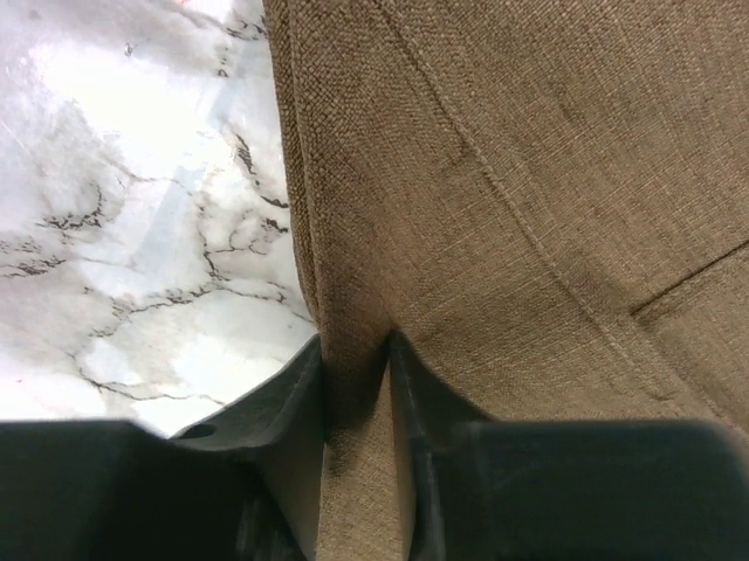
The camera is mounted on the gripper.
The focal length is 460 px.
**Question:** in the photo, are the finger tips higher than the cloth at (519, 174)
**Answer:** no

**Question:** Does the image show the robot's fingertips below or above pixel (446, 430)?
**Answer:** above

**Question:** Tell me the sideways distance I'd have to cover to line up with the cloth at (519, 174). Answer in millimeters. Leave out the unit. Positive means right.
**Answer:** 45

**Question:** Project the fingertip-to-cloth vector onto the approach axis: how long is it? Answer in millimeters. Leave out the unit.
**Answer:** 22

